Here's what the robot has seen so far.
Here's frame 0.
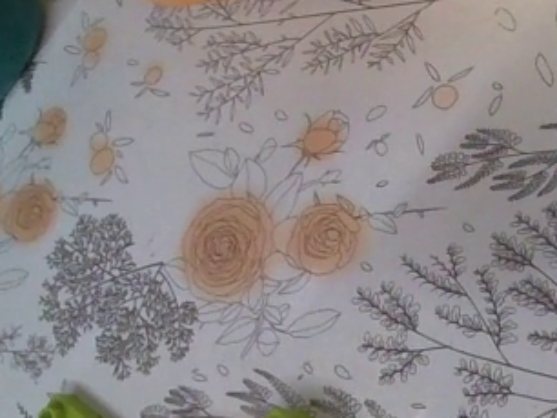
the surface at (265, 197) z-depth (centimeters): 27.3
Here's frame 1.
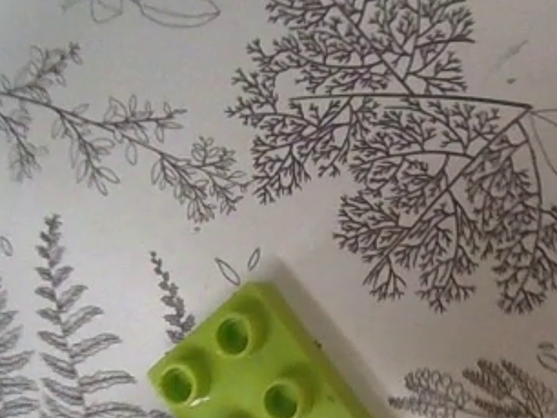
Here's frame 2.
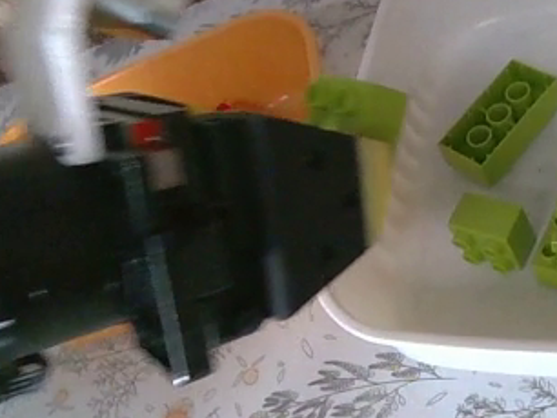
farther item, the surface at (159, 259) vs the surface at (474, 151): surface at (474, 151)
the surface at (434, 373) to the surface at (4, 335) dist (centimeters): 21.0
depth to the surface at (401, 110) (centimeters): 23.3
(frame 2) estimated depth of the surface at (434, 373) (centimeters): 32.9
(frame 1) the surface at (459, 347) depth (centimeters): 13.5
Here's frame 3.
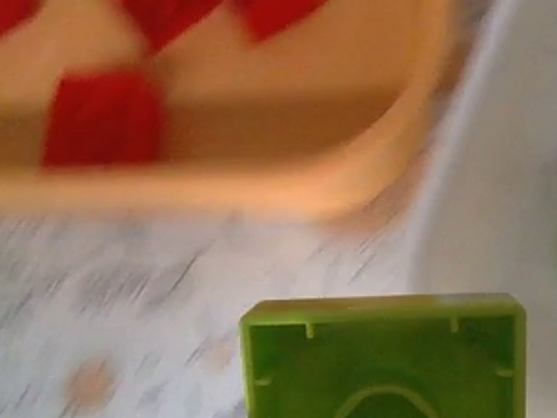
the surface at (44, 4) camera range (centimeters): 31.0
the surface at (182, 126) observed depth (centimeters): 27.5
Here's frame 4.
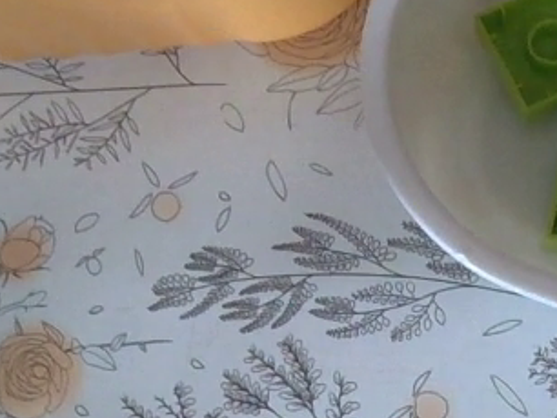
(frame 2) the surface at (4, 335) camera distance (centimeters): 17.9
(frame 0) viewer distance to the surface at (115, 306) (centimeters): 29.4
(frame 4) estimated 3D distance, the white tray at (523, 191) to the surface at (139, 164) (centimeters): 11.6
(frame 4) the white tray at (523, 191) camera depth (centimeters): 19.3
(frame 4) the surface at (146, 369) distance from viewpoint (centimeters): 21.3
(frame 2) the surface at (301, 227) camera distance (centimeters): 20.2
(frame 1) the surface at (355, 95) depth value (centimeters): 14.9
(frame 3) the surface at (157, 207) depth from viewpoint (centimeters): 27.2
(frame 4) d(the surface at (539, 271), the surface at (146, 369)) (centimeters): 12.7
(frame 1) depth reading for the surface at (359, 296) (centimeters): 14.4
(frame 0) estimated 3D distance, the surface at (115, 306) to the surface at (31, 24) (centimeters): 14.3
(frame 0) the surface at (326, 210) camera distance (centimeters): 25.8
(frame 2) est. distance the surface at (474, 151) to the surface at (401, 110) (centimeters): 14.2
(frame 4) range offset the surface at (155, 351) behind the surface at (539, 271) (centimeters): 8.6
